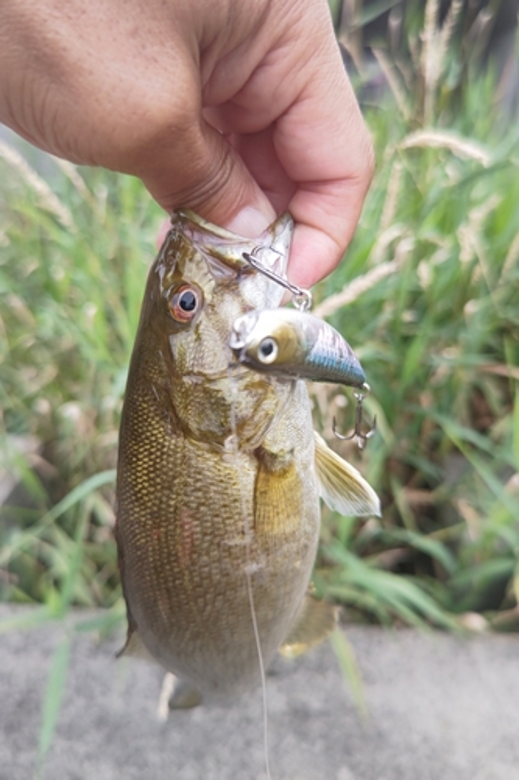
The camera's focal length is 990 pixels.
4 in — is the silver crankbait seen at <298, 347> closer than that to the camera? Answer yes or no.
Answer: No
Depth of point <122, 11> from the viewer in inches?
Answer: 11.5
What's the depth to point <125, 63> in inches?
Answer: 11.6
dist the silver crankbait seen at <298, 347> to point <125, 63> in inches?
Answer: 4.0
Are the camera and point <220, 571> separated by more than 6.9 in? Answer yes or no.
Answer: Yes
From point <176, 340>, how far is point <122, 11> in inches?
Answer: 4.0
